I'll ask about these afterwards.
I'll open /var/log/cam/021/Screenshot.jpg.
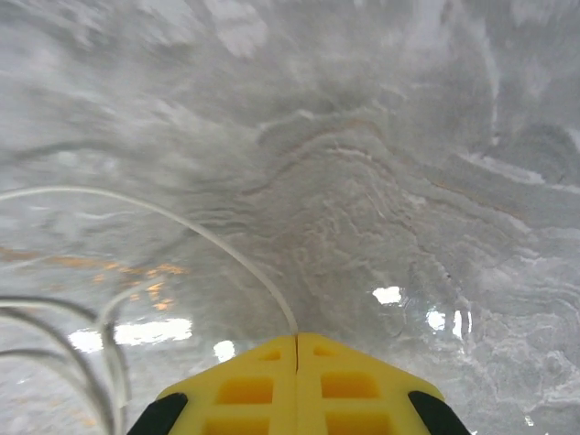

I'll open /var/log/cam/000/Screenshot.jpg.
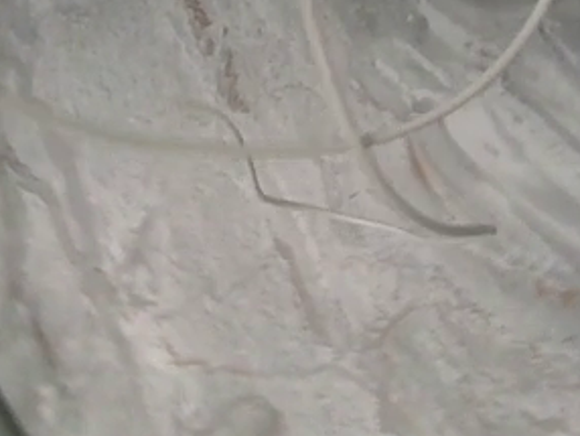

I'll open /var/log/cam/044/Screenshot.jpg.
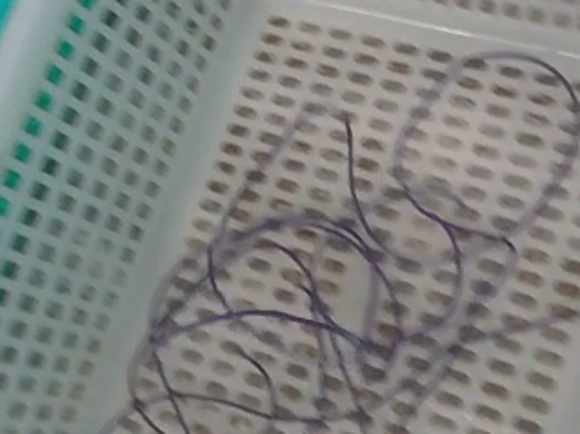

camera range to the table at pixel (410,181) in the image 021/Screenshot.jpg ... 9.4 cm
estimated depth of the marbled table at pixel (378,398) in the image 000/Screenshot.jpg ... 24.8 cm
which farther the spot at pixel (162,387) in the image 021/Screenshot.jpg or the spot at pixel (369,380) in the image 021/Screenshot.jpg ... the spot at pixel (162,387) in the image 021/Screenshot.jpg
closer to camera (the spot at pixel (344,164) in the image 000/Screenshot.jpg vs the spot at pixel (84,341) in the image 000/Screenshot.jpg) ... the spot at pixel (344,164) in the image 000/Screenshot.jpg
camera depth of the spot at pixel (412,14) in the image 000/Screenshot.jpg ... 28.5 cm
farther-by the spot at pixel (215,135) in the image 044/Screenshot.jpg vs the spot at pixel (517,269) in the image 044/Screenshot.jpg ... 4.6 cm
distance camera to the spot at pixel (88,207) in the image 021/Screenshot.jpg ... 9.4 cm
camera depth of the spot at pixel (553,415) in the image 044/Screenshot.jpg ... 27.2 cm
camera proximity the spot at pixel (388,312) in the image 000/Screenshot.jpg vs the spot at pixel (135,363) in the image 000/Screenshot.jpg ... the spot at pixel (388,312) in the image 000/Screenshot.jpg
